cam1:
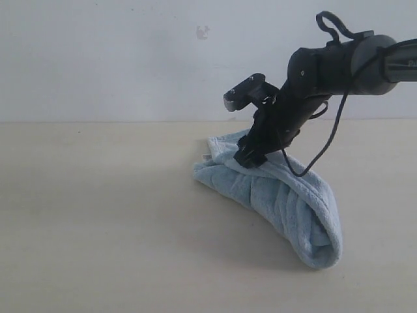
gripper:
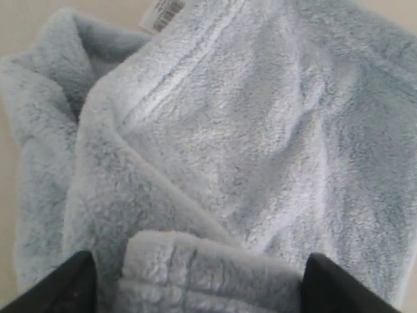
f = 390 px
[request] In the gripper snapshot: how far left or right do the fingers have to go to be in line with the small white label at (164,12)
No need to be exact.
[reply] left: 2cm
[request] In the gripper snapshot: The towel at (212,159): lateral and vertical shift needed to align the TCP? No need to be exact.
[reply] right: 1cm, up: 1cm
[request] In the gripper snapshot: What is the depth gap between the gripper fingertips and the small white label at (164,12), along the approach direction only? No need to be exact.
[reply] 13cm
